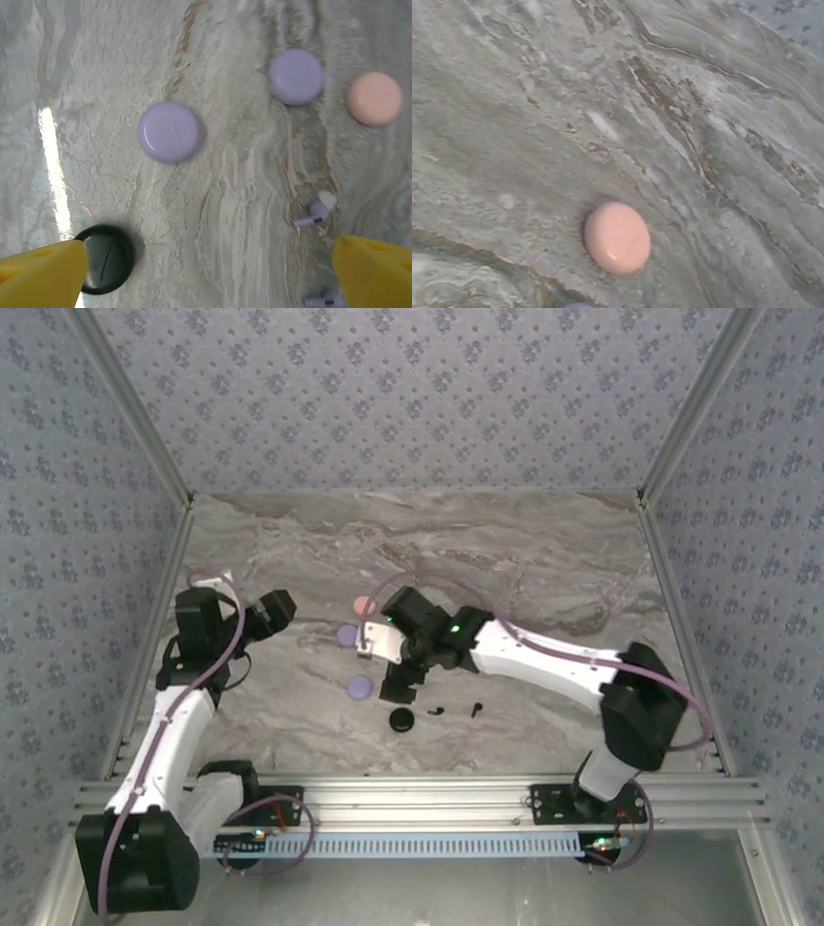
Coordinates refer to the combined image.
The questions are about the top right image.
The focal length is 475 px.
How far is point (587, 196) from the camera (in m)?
0.336
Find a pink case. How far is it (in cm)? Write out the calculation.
Location: (618, 237)
Endpoints: (601, 206), (633, 271)
Apparent span = √((633 - 601)² + (271 - 206)²) = 72 px
True span ≈ 4.7 cm
Depth = focal length × true span / apparent span = 475 × 4.7 / 72 = 31.0 cm
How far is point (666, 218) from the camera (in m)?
0.373
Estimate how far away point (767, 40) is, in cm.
60.1
